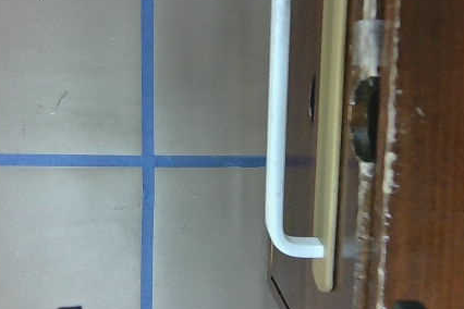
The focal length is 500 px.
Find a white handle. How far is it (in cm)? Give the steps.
Position in the image: (317, 246)
Edge pixels: (269, 92), (341, 95)
Span in the image = sqrt((341 - 269)**2 + (95 - 92)**2) = 72 px
Actual span ~ 3.7 cm
Depth = focal length * actual span / span in the image = 500 * 3.7 / 72 = 25.7 cm
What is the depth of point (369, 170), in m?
0.232
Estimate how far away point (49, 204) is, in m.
0.418
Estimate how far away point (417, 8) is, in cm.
21.0
